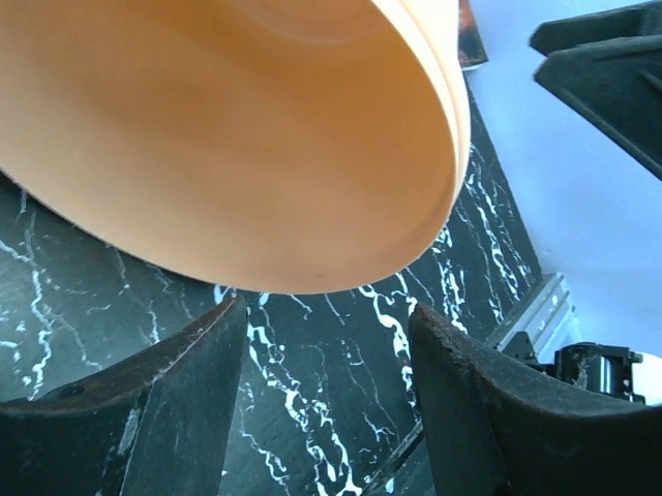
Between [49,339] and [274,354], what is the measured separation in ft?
0.508

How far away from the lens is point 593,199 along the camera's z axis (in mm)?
675

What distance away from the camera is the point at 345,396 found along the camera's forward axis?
15.28 inches

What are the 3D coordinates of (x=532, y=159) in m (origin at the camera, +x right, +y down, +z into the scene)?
(0.322, -0.141, 0.713)

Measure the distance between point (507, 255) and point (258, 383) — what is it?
1.481ft

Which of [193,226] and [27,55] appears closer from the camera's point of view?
[27,55]

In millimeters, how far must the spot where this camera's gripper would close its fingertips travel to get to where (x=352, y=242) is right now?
117

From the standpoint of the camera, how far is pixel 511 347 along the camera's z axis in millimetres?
592

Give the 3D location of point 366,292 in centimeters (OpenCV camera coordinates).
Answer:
(3.5, 4.4, 43.3)

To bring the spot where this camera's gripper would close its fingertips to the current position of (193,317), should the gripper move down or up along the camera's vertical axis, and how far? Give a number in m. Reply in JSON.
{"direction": "down", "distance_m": 0.029}

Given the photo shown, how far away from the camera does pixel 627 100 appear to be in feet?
0.567

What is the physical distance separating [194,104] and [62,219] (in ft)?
0.353

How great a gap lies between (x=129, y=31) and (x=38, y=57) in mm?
45

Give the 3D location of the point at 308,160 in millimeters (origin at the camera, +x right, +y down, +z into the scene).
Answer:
(-13, -51, 263)

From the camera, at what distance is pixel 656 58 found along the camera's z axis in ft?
0.538

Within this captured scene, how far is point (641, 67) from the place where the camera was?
167mm

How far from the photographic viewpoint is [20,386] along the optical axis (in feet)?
0.780

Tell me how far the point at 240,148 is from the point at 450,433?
0.715ft

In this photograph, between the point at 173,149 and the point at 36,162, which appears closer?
the point at 36,162

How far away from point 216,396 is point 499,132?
722 millimetres

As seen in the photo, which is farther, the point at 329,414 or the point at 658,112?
the point at 329,414

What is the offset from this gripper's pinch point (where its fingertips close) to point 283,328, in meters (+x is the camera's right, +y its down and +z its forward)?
(-0.036, 0.044, 0.212)

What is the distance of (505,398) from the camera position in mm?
69

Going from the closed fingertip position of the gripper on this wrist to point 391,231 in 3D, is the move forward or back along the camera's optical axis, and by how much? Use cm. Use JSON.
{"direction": "forward", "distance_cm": 9.5}

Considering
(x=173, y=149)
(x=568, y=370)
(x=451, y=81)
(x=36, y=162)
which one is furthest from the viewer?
(x=568, y=370)

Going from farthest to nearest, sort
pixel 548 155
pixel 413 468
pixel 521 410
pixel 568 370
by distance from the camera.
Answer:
pixel 548 155 > pixel 568 370 > pixel 413 468 > pixel 521 410

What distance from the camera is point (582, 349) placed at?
469 millimetres
